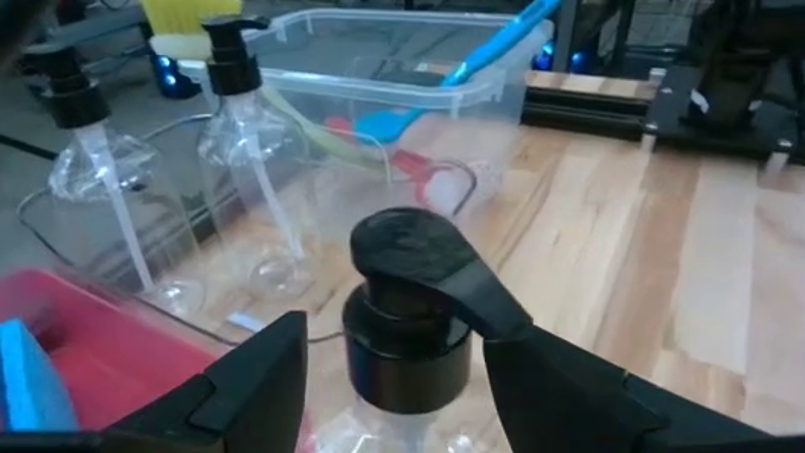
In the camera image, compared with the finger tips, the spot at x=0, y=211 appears higher.
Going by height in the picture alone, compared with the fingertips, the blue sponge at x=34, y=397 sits lower.
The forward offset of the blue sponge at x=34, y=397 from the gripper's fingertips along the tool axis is 10.6 cm.
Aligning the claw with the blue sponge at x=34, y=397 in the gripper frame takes 16.9 cm left and 9.6 cm down.
